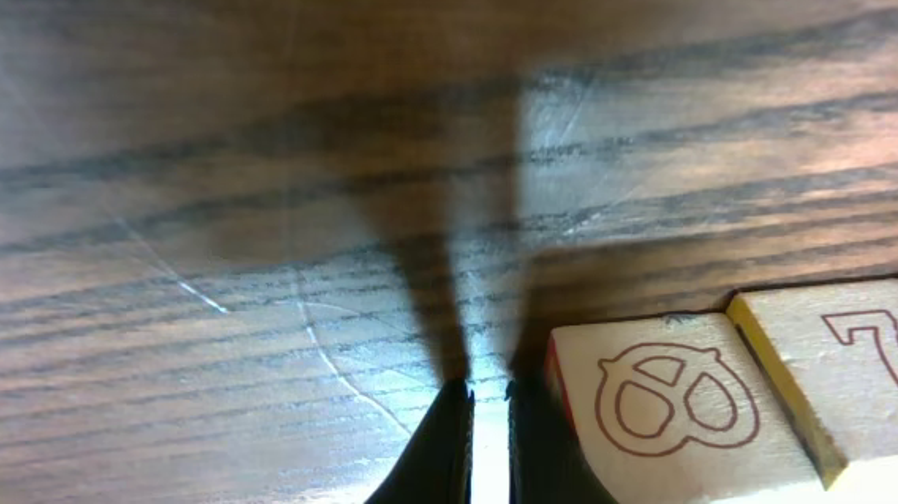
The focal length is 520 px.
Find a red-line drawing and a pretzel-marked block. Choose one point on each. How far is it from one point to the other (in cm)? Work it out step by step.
Red-line drawing: at (682, 427), depth ~ 7.1 cm
Pretzel-marked block: at (658, 379), depth ~ 7.7 cm
Difference across the image ~ 0.5 cm
Depth difference = 7.7 - 7.1 = 0.6 cm
Distance = sqrt(difference across the image**2 + depth difference**2) = sqrt(0.5**2 + 0.6**2) = 0.8 cm
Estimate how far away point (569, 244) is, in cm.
7.2
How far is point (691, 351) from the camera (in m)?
0.081
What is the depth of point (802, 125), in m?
0.062
